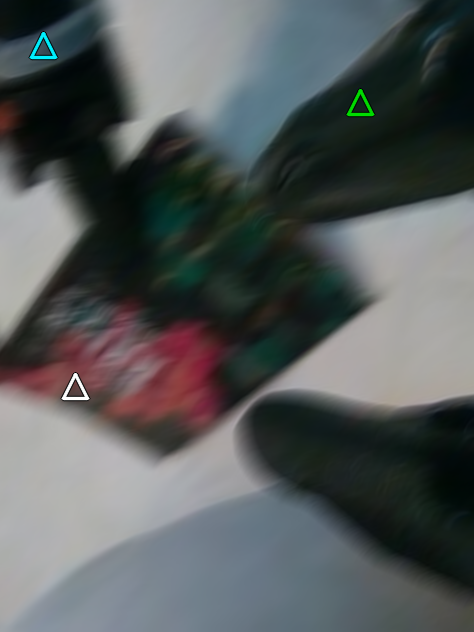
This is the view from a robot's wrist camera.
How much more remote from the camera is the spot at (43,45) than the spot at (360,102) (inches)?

Roughly 6.0 inches

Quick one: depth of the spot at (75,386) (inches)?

Roughly 14.3 inches

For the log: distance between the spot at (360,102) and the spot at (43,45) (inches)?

Roughly 7.6 inches

